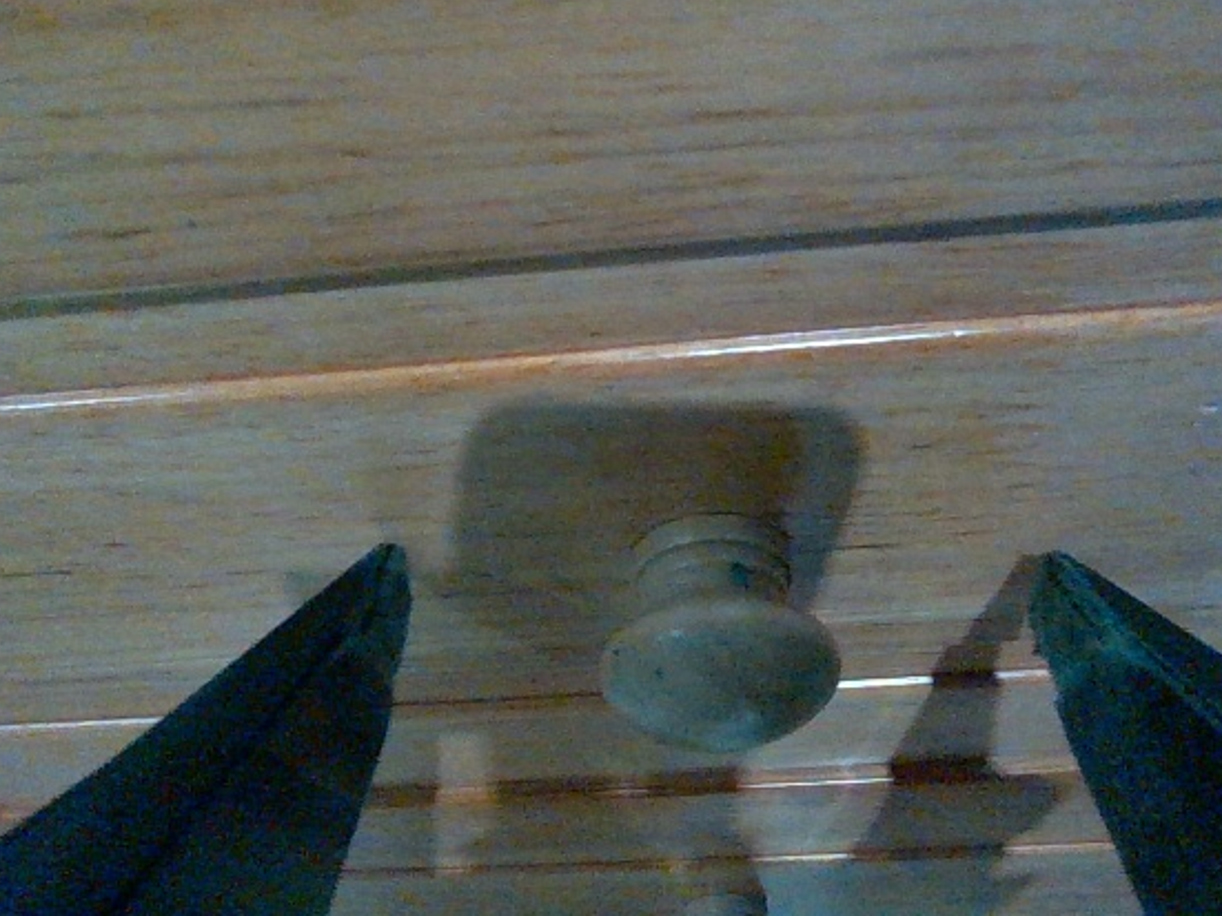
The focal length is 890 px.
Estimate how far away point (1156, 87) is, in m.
0.065
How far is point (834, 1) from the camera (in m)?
0.062
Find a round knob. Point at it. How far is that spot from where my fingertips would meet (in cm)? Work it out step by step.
Where the fingertips would meet: at (715, 583), depth ≈ 10.2 cm
Round knob: at (719, 670), depth ≈ 8.8 cm
Forward = object depth - fingertip depth = 8.8 - 10.2 = -1.4 cm
Right of the fingertips ≈ -0.1 cm
Down from the fingertips ≈ 0.6 cm
Straight-line distance = √(forward² + right² + down²) = √((-1.4)² + (-0.1)² + 0.6²) = 1.5 cm
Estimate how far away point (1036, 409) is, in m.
0.085
